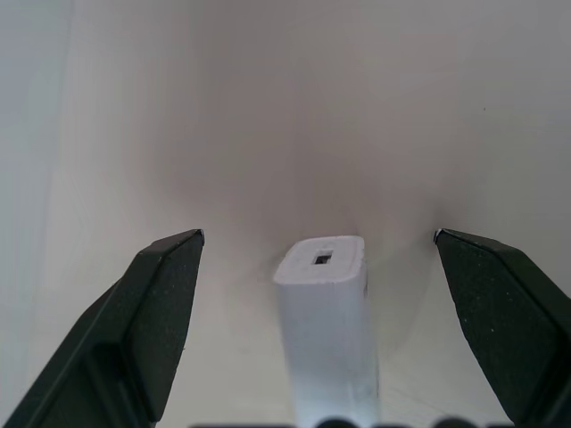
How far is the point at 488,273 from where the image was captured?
0.251 feet

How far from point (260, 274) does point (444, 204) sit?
0.065m

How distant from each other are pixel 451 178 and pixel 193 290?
8.3 cm

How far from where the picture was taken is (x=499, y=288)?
0.073 meters

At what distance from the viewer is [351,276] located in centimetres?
8.8

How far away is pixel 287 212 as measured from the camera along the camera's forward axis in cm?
12.1

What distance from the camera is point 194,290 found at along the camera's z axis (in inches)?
3.79

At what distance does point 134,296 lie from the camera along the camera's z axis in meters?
0.065

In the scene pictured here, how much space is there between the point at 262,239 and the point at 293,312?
0.125 feet

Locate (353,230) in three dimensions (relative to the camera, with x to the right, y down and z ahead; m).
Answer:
(0.023, 0.005, 0.116)

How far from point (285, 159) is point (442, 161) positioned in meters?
0.049

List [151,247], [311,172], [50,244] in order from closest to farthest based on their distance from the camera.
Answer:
1. [151,247]
2. [311,172]
3. [50,244]

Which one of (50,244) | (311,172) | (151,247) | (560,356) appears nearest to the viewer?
(560,356)

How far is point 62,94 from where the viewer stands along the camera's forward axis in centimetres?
14.5

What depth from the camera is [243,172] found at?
12.3 centimetres

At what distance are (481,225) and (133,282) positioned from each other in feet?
0.323

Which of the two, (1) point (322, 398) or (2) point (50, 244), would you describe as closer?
(1) point (322, 398)

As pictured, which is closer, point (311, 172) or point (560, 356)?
point (560, 356)

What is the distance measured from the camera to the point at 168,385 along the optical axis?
0.074m

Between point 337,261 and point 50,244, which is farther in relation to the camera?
point 50,244

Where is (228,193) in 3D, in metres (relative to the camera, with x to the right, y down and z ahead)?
(-0.020, -0.008, 0.126)

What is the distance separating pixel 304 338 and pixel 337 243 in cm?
3.0

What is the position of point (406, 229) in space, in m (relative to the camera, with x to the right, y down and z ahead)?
(0.039, 0.004, 0.112)
